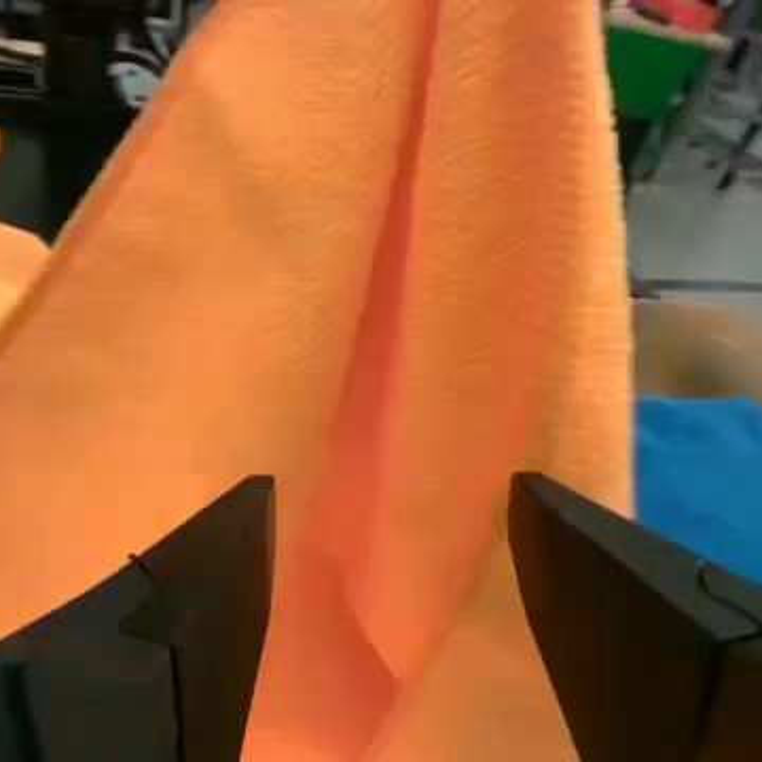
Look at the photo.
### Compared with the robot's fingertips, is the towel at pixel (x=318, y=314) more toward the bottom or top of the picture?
top

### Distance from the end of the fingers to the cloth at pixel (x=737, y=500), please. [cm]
26.9

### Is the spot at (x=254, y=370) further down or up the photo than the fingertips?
up

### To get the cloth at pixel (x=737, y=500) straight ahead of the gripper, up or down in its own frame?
down

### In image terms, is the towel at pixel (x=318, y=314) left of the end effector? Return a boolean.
true

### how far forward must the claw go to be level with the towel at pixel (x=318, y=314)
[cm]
3.8

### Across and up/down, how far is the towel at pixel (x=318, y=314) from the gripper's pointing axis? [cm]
1.2 left, then 2.1 up

